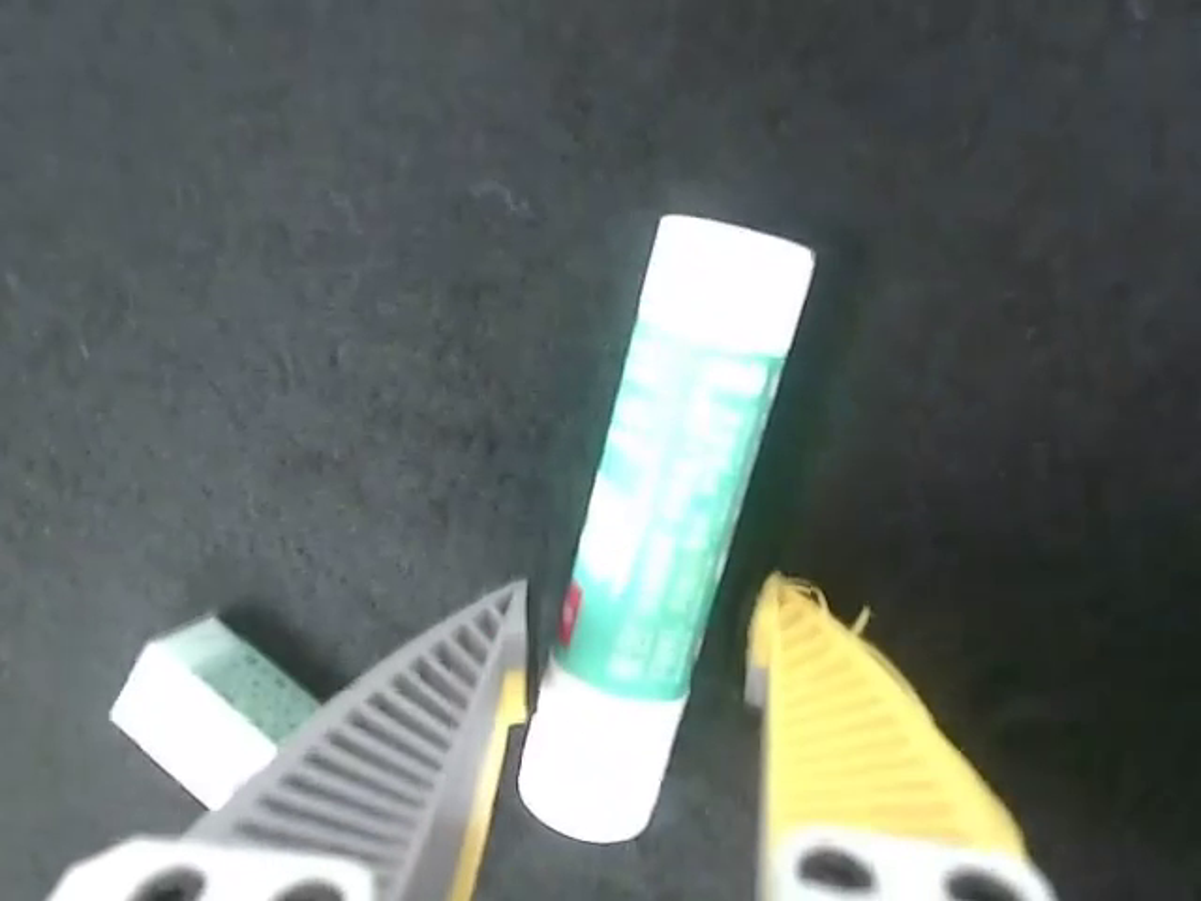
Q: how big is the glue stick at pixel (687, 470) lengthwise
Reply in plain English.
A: Lengthwise, the glue stick at pixel (687, 470) comes in at around 9.6 cm.
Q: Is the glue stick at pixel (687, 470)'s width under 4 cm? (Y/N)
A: Y
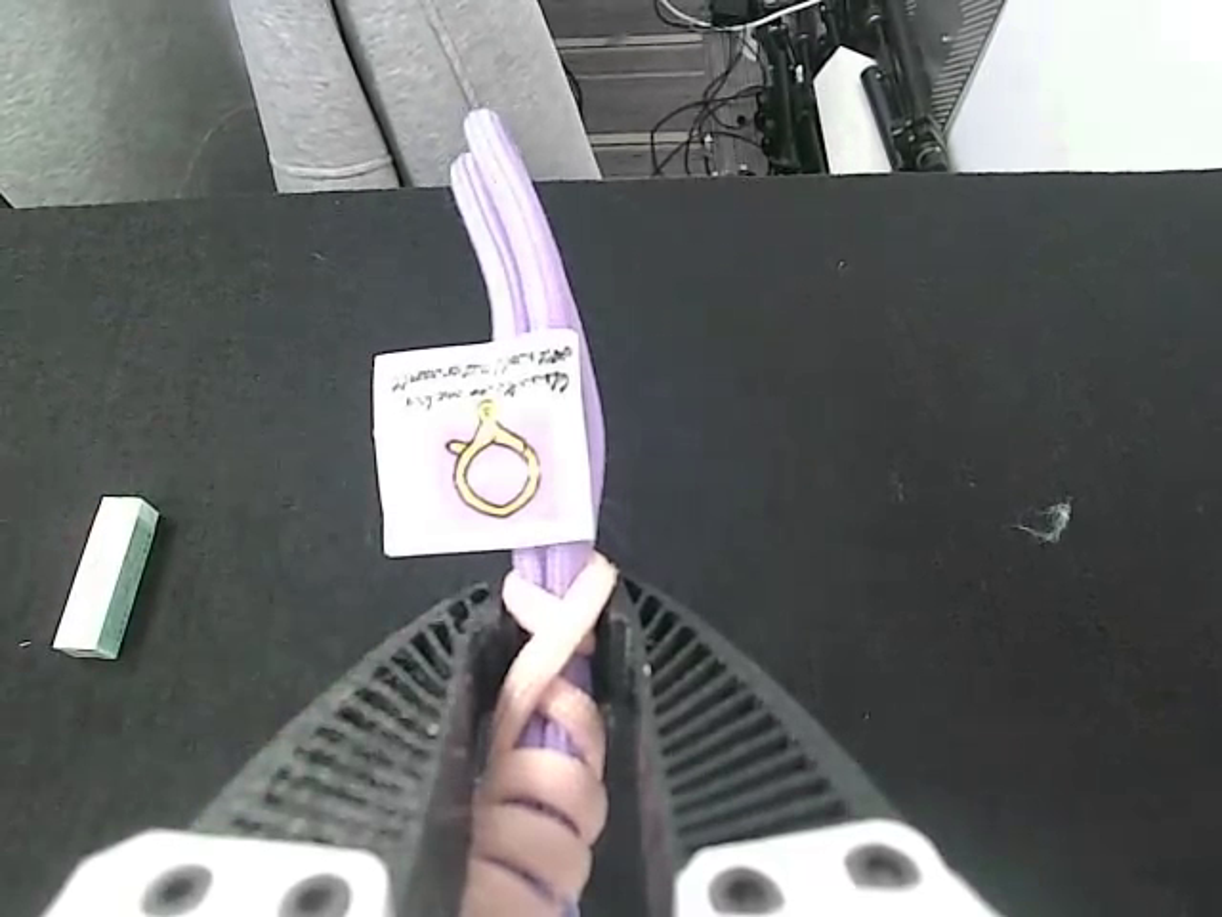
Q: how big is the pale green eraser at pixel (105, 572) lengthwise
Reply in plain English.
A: Lengthwise, the pale green eraser at pixel (105, 572) comes in at around 6.2 cm.
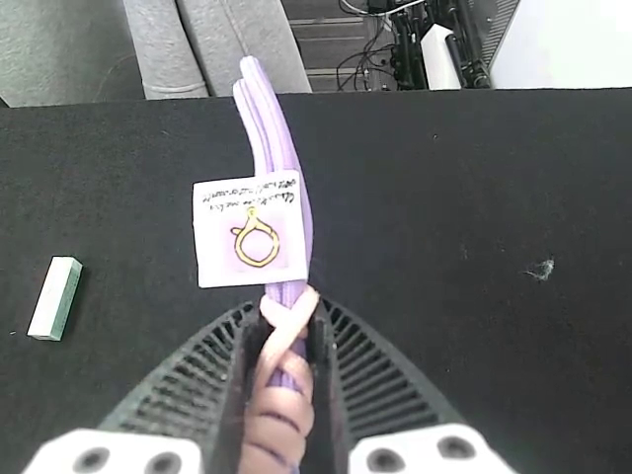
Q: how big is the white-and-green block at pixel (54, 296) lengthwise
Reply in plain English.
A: Lengthwise, the white-and-green block at pixel (54, 296) comes in at around 6.3 cm.
